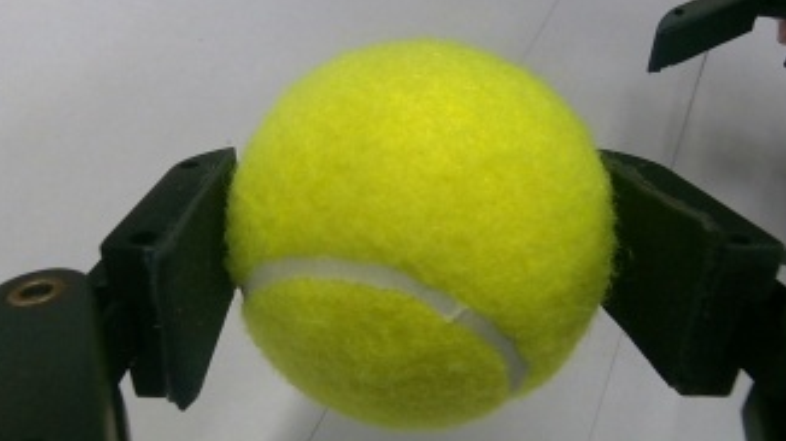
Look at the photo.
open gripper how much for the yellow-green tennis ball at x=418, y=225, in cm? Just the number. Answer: 5.3
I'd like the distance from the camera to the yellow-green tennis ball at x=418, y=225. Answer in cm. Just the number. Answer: 5.9
